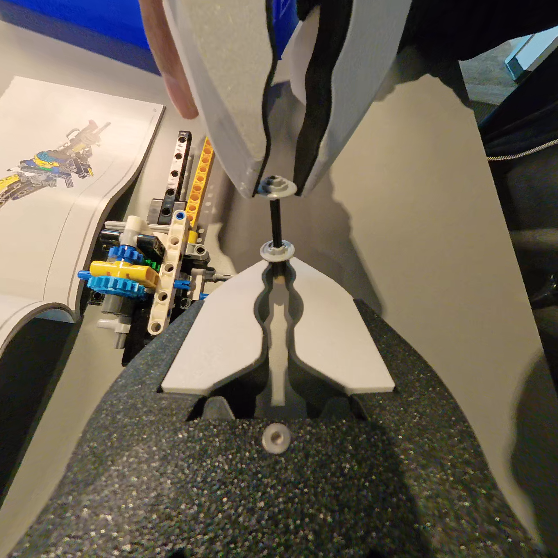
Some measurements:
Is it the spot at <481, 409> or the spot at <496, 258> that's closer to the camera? the spot at <481, 409>
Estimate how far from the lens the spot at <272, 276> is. 5.1 inches
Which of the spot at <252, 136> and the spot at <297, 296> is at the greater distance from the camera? the spot at <297, 296>
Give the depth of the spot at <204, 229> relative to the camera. 7.1 inches
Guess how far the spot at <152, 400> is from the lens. 2.4 inches
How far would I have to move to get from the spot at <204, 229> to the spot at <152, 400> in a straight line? 5.5 inches
